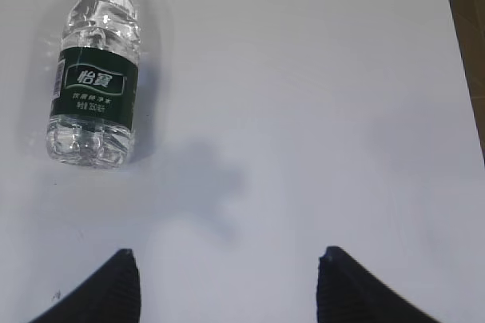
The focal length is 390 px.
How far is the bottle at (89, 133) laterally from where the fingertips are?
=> left by 9.9 cm
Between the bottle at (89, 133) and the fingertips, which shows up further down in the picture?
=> the fingertips
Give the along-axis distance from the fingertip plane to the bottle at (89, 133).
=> 18.3 cm
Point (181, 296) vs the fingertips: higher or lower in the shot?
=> lower
